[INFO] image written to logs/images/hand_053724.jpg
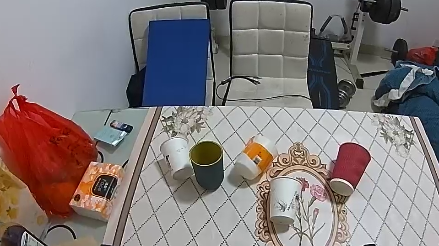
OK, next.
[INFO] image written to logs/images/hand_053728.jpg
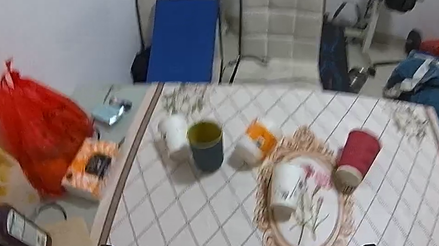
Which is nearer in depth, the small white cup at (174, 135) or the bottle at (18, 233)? The bottle
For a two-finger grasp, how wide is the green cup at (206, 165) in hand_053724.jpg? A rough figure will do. About 7 cm
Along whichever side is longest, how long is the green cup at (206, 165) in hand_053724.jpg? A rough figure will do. About 12 cm
